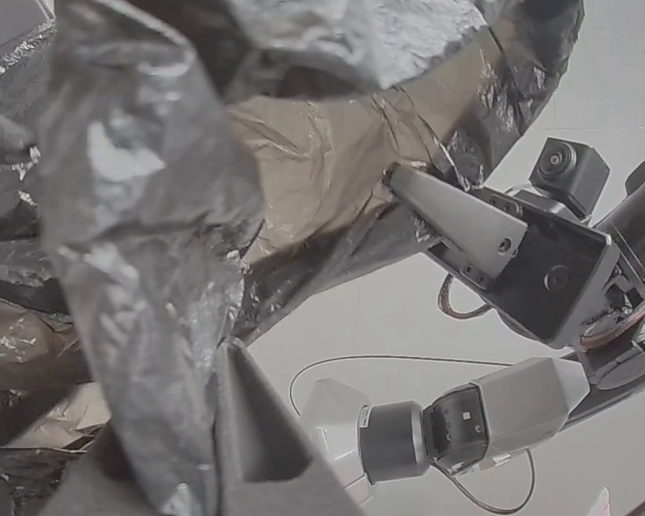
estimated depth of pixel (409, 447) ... 41.1 cm.
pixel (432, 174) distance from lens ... 16.0 cm.
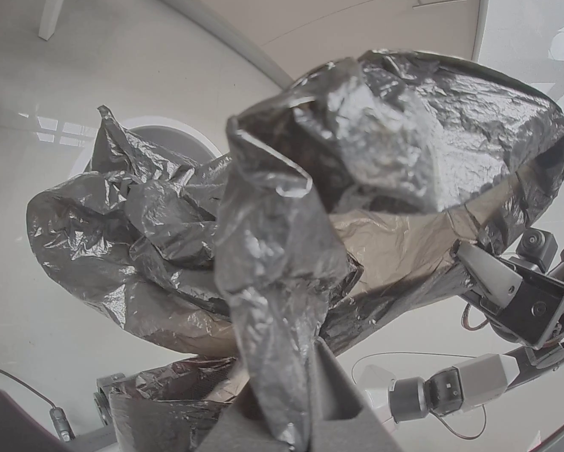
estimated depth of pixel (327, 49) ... 58.7 cm.
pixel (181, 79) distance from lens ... 49.3 cm.
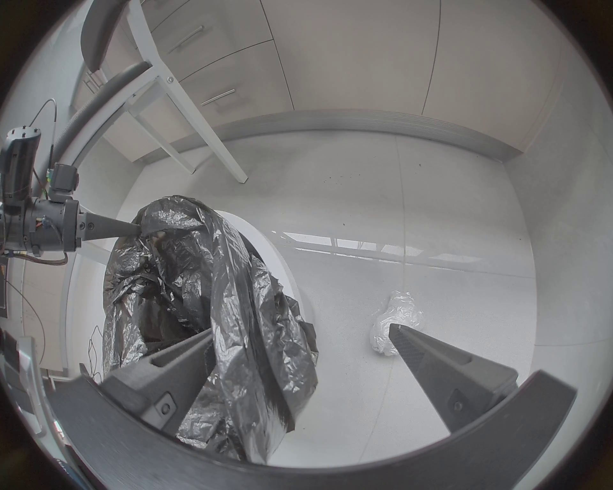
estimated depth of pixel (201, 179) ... 56.6 cm.
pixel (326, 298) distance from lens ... 33.3 cm.
